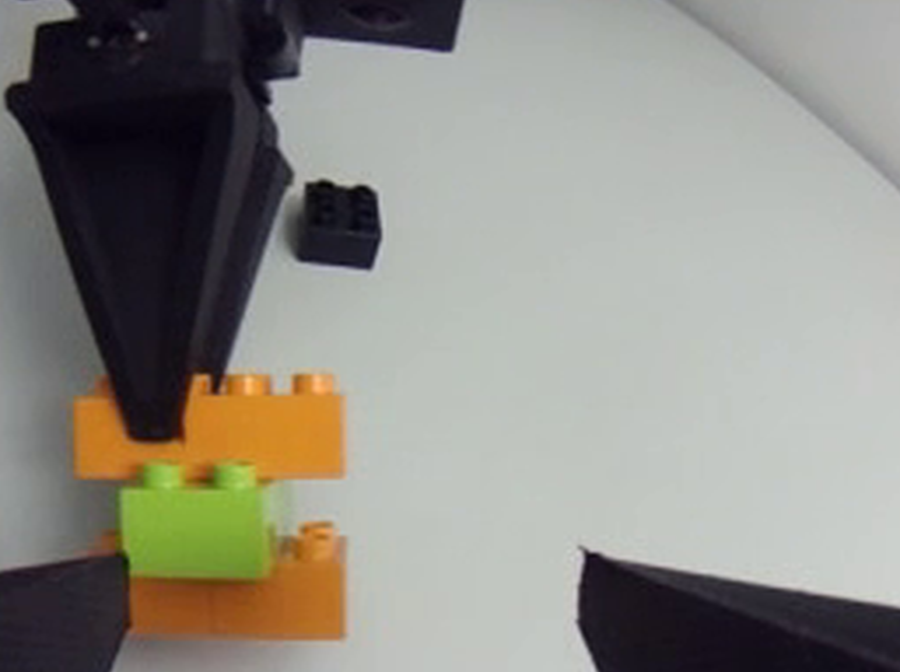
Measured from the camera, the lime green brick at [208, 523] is 164 mm away.
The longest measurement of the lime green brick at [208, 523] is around 34 mm.
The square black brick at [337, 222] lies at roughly 318 mm from the camera.
